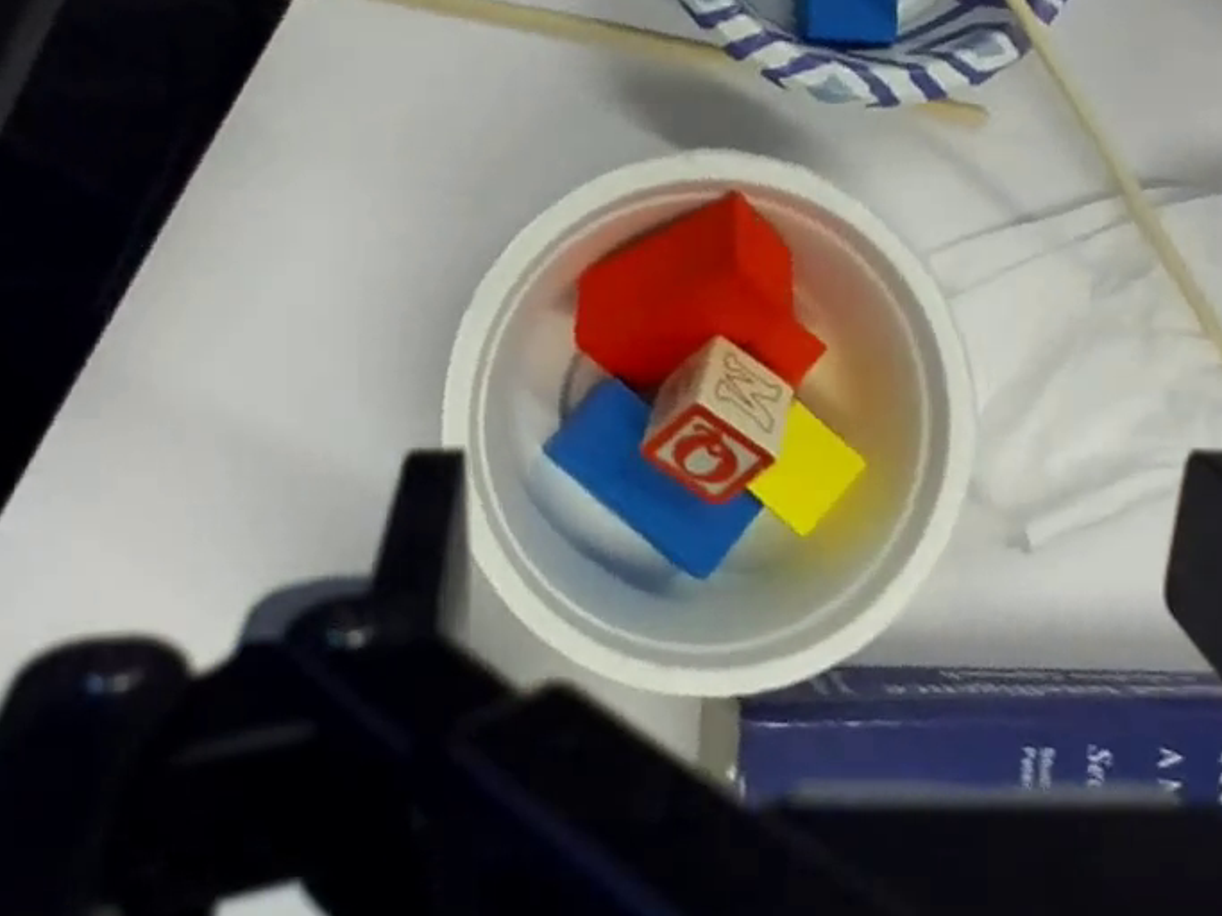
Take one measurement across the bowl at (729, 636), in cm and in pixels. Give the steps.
Physical size ≈ 15.4 cm
Endpoints: (651, 162), (770, 687)
Size in pixels = √((770 - 651)² + (687 - 162)²) = 538 px
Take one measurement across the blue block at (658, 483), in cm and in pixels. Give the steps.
Physical size ≈ 6.3 cm
Endpoints: (575, 411), (730, 546)
Size in pixels = √((730 - 575)² + (546 - 411)²) = 206 px
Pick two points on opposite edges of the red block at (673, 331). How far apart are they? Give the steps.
Physical size ≈ 6.3 cm
Endpoints: (601, 366), (791, 275)
Size in pixels = √((791 - 601)² + (366 - 275)²) = 211 px
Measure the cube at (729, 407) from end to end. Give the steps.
Physical size ≈ 4.2 cm
Endpoints: (678, 480), (761, 363)
Size in pixels = √((761 - 678)² + (480 - 363)²) = 143 px
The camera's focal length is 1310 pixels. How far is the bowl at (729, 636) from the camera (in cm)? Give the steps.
Distance from the camera = focal length × physical size / size in pixels = 1310 × 15.4 / 538 = 37.5 cm
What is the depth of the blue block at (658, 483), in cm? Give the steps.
Distance from the camera = focal length × physical size / size in pixels = 1310 × 6.3 / 206 = 40.1 cm
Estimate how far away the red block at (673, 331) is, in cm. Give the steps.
Distance from the camera = focal length × physical size / size in pixels = 1310 × 6.3 / 211 = 39.1 cm
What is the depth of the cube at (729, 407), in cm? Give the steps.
Distance from the camera = focal length × physical size / size in pixels = 1310 × 4.2 / 143 = 38.5 cm
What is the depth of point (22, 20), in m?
0.248
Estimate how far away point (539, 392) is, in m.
0.412
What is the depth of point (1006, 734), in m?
0.402
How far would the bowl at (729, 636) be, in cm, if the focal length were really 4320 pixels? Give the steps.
Distance from the camera = focal length × physical size / size in pixels = 4320 × 15.4 / 538 = 123.7 cm
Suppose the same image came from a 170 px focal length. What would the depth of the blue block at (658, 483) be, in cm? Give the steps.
Distance from the camera = focal length × physical size / size in pixels = 170 × 6.3 / 206 = 5.2 cm
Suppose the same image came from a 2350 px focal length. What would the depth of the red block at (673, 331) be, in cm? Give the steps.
Distance from the camera = focal length × physical size / size in pixels = 2350 × 6.3 / 211 = 70.2 cm
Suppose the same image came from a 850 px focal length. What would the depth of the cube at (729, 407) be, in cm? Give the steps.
Distance from the camera = focal length × physical size / size in pixels = 850 × 4.2 / 143 = 25.0 cm
